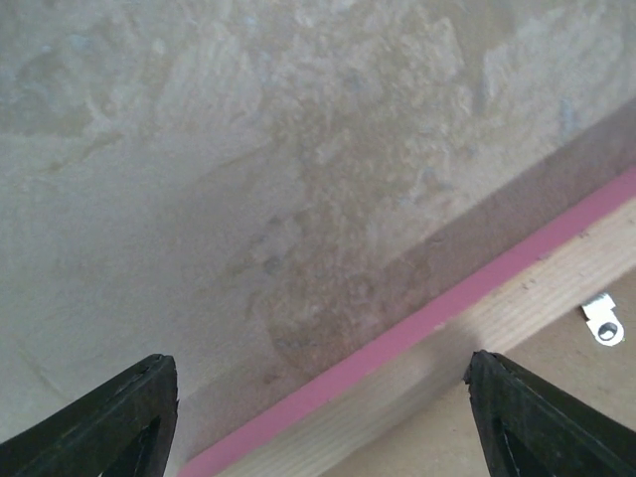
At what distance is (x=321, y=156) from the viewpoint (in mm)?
113

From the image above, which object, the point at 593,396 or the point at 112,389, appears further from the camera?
the point at 593,396

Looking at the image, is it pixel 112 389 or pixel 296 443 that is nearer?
pixel 112 389

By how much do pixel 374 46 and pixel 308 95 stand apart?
0.024 metres

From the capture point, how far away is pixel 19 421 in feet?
0.383

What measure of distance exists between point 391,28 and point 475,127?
1.49 inches

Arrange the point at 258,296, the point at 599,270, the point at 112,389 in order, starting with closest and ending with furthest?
the point at 112,389 < the point at 599,270 < the point at 258,296

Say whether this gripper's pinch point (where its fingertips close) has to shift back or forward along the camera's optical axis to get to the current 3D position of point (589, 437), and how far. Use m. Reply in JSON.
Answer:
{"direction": "back", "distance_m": 0.040}

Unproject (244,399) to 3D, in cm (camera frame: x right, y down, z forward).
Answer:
(-2.2, 4.8, 11.6)

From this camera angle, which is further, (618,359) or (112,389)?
(618,359)

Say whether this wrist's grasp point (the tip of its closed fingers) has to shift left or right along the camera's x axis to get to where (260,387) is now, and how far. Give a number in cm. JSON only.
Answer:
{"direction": "left", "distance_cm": 1.9}

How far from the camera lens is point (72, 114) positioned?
0.370 ft

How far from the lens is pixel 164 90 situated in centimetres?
11.2

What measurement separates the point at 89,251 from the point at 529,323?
0.123m

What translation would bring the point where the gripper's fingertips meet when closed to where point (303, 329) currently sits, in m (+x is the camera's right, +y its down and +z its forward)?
(-0.006, -0.007, 0.020)

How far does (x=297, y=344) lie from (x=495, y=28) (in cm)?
10.9

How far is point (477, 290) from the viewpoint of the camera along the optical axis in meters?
0.101

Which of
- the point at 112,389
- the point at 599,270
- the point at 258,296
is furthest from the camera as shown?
the point at 258,296

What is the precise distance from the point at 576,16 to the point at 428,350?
0.343 feet

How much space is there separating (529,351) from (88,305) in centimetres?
12.8

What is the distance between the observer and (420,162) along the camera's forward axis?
0.113m

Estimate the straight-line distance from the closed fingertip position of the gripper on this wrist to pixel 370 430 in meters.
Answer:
0.019

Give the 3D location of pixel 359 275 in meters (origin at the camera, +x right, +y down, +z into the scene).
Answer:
(0.012, 0.011, 0.115)

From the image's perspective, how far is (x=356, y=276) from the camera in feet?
0.376

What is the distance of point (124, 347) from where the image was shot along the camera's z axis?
0.116m

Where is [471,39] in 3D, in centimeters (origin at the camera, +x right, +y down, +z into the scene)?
(4.4, -5.8, 11.2)

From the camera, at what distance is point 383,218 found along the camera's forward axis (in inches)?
4.48
